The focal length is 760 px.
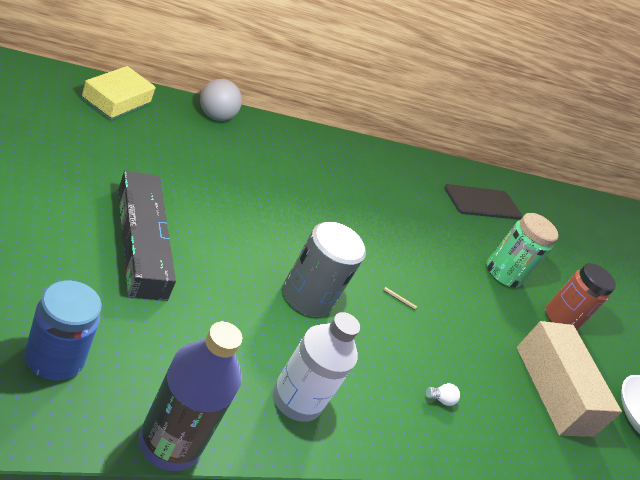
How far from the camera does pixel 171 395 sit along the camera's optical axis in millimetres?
692

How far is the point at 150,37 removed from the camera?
1184mm

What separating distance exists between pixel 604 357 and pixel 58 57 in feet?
3.212

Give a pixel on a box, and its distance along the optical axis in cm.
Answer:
[568,380], 102.0 cm

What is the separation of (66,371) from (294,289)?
1.034 ft

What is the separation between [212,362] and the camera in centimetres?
67.1

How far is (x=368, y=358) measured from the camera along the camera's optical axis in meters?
0.979

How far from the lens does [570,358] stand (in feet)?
3.439

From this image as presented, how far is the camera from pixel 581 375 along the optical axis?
1.031 meters

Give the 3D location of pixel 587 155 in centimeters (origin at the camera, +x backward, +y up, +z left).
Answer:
(-156.3, 17.5, -55.4)

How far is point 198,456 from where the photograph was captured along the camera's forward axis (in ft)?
2.489

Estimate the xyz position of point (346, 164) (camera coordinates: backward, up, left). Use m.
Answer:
(-1.295, 0.129, -0.045)

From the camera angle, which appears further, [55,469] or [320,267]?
[320,267]

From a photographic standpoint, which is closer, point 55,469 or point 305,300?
point 55,469

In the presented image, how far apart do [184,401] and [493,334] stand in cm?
58.1

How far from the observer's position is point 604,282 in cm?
114.8

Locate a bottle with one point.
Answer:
[192, 399]

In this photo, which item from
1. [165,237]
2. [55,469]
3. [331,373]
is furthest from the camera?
[165,237]

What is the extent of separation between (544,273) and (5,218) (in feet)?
2.841
